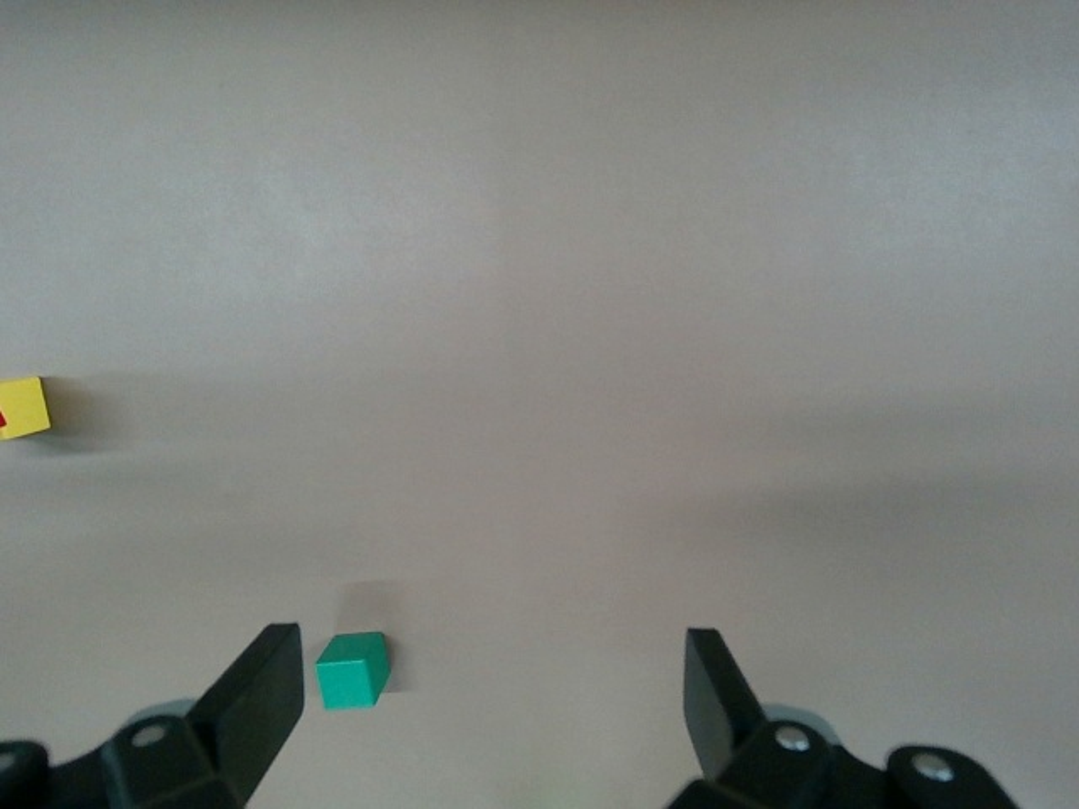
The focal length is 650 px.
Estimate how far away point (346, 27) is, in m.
0.530
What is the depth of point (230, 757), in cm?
11.7
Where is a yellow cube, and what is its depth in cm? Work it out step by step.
Position in the image: (22, 408)
Edge pixels: (20, 377), (26, 436)
Span in pixels = √((26 - 20)² + (436 - 377)²) = 59 px
Actual span ≈ 5.4 cm
Depth = focal length × actual span / span in pixels = 650 × 5.4 / 59 = 59.5 cm
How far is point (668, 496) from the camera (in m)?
0.589
